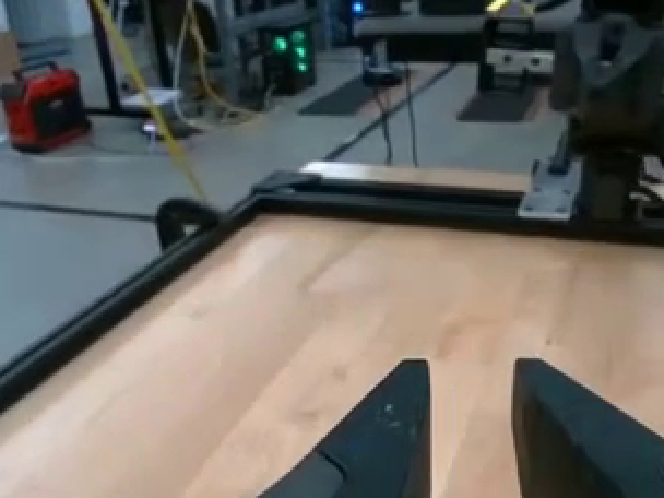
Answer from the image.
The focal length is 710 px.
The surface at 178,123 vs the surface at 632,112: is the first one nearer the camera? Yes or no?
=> no
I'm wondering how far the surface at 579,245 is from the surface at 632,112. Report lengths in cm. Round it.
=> 22 cm or so.
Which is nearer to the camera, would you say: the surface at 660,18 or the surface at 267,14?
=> the surface at 660,18
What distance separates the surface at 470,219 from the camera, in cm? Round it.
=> That's 69 cm.
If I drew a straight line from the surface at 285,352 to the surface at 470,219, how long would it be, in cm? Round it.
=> roughly 26 cm
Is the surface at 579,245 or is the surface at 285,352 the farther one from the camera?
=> Probably the surface at 579,245.
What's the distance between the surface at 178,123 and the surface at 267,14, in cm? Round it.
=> Estimated: 124 cm.
